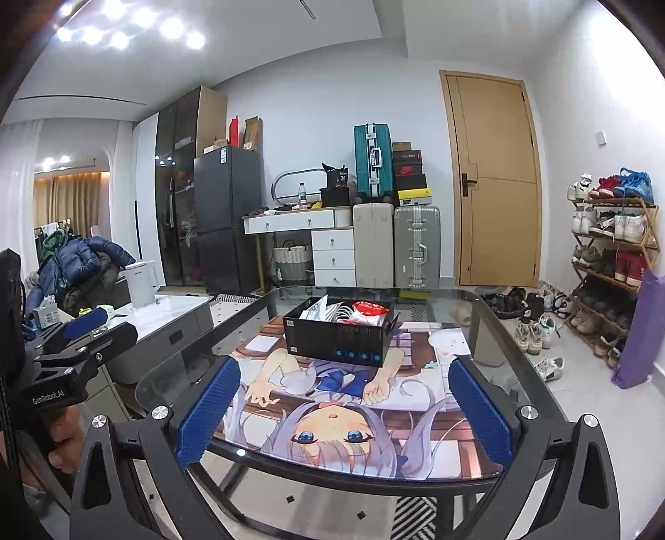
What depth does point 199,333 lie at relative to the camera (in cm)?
100.4

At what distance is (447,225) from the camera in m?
2.15

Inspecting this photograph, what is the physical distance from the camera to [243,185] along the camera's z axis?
2.15 meters

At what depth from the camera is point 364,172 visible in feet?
5.85

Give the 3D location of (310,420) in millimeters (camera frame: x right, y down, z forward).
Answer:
(-42, 165, 283)

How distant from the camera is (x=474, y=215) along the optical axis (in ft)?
6.75

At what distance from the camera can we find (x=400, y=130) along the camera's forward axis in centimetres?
198.8

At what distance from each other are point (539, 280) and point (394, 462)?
2649 millimetres

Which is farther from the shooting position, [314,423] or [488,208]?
[488,208]

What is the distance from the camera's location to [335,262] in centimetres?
201.1

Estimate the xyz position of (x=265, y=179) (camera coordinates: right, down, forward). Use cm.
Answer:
(-83.0, -113.8, 241.8)

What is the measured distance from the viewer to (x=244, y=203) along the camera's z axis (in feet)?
7.16

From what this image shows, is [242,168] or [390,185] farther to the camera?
[242,168]

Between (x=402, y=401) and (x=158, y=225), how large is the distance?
324.2 centimetres

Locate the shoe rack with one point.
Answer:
(615,258)

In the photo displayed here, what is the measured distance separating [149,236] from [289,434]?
10.979ft

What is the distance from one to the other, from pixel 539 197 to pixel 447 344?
2.38m
